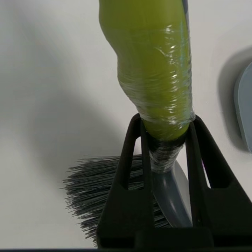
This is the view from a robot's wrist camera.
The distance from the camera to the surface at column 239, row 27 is 25.6 cm.
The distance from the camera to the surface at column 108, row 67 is 22.6 cm.
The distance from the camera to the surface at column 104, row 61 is 22.5 cm.
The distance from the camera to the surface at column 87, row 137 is 23.0 cm.
